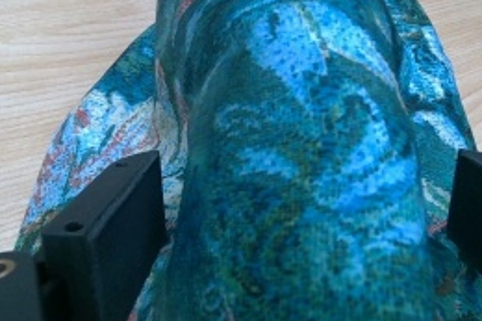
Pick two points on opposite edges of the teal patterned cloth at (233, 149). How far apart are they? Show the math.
Physical size: about 11.9 cm
Edge pixels: (49, 149), (456, 149)
Size in pixels = 456 - 49 = 407 px
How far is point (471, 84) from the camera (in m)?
0.222
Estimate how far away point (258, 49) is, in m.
0.069
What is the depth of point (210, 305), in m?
0.065
